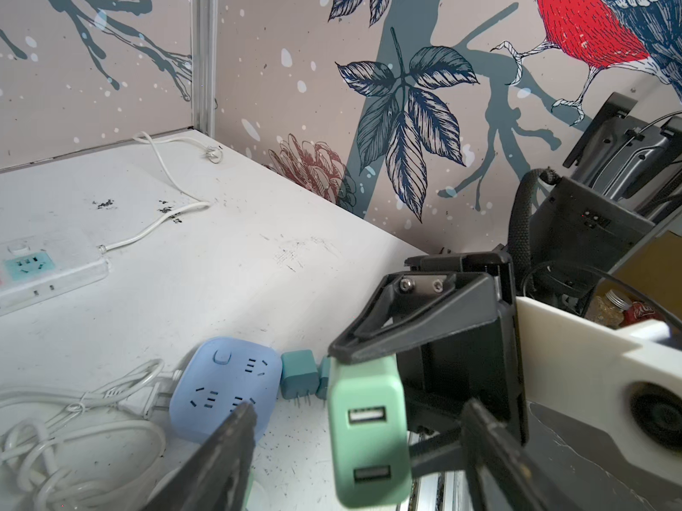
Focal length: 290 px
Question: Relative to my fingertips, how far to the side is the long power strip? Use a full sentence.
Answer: In the left-right direction, the long power strip is displaced from the claw by 35.5 centimeters left.

